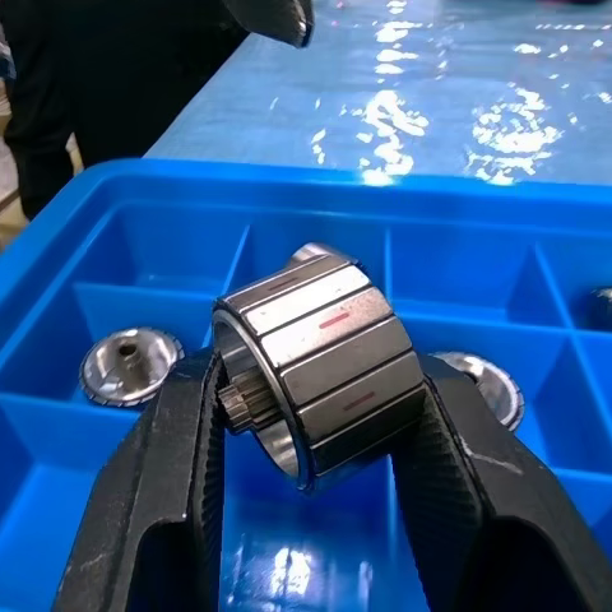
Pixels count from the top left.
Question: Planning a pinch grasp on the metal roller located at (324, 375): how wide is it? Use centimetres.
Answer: ~3.1 cm.

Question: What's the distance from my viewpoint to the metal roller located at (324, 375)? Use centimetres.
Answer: ~7.5 cm.

